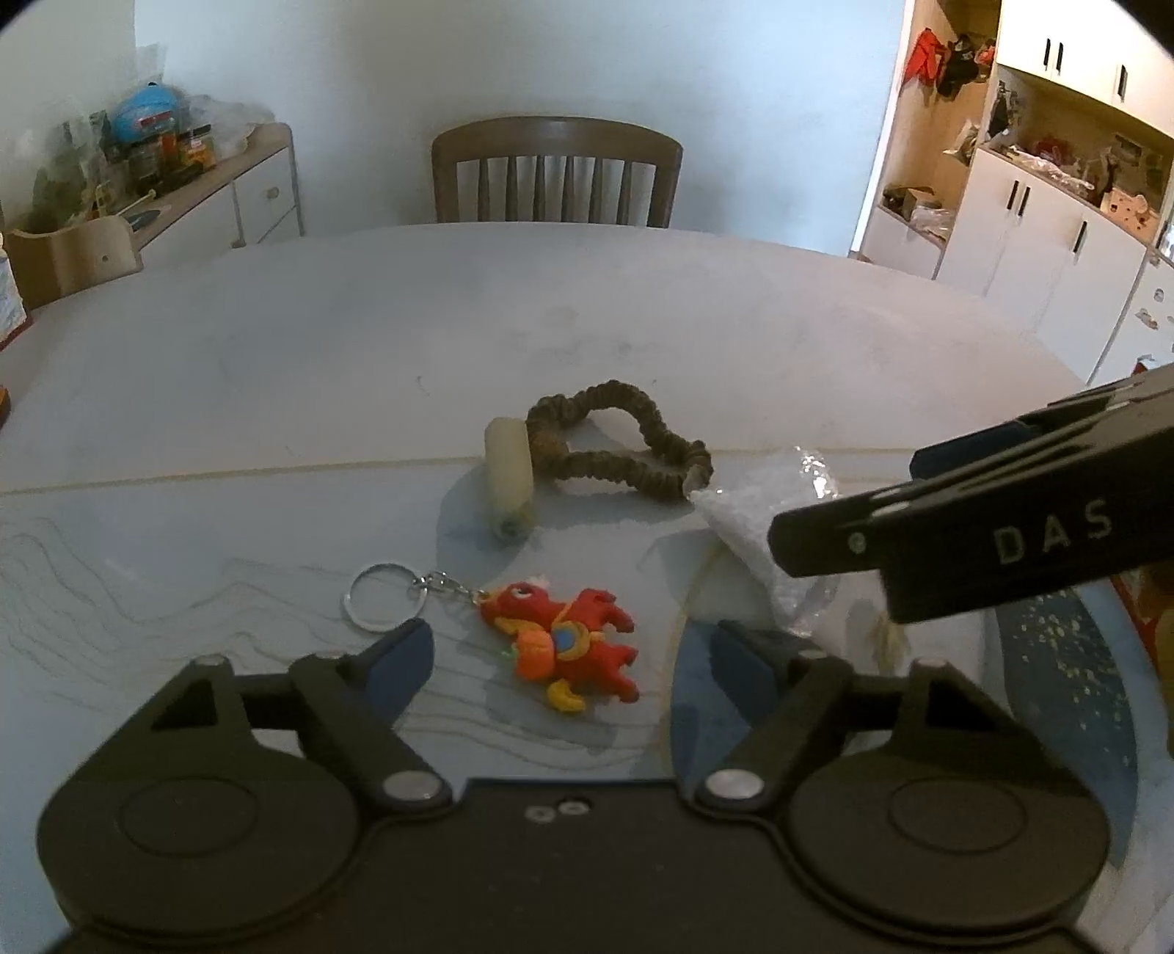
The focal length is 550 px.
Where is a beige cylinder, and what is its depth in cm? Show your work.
Pixel: (508, 478)
Edges: (485, 479), (533, 473)
Span in pixels = √((533 − 485)² + (479 − 473)²) = 48 px
True span ≈ 1.7 cm
Distance from the camera = focal length × true span ÷ span in pixels = 550 × 1.7 ÷ 48 = 19.5 cm
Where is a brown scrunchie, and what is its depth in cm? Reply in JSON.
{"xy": [624, 452], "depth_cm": 23.5}
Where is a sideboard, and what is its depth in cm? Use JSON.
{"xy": [213, 199], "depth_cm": 54.5}
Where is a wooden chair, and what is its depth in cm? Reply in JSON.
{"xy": [557, 137], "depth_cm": 81.5}
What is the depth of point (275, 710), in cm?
7.8
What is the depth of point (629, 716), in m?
0.16
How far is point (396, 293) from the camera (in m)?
0.33
